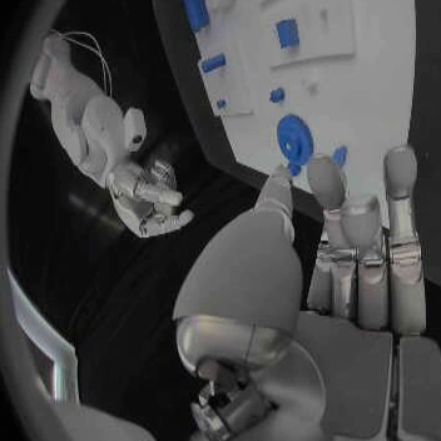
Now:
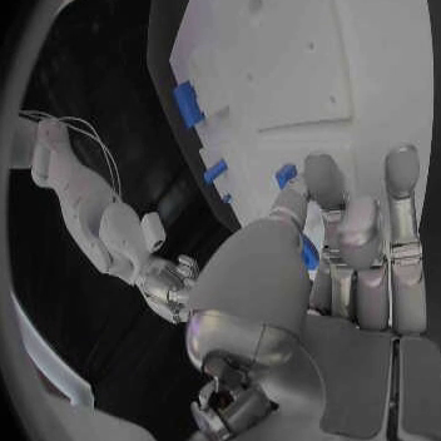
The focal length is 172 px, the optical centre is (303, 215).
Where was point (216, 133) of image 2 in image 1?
[218, 33]
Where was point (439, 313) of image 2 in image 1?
out of view
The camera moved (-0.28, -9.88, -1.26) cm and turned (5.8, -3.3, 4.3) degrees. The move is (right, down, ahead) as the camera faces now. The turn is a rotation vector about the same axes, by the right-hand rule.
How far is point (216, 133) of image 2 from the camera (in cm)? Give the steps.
In image 1: (218, 33)
Lens distortion: too large to triangulate
Depth by eye ≈ 24.0 cm
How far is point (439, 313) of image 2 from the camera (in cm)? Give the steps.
In image 1: out of view, so can't triangulate
Depth by eye ≈ 15.1 cm
